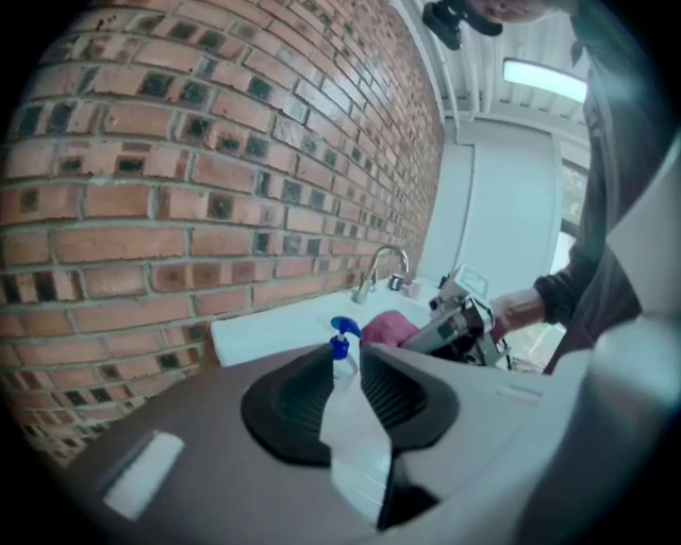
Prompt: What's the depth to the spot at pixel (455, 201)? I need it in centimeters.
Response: 147.3

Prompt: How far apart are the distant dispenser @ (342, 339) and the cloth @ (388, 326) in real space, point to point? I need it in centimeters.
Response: 6.7

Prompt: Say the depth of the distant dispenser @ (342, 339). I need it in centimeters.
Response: 21.3

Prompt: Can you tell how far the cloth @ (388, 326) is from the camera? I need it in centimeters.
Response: 20.8

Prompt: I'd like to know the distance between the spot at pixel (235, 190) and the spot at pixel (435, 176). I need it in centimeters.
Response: 180.9

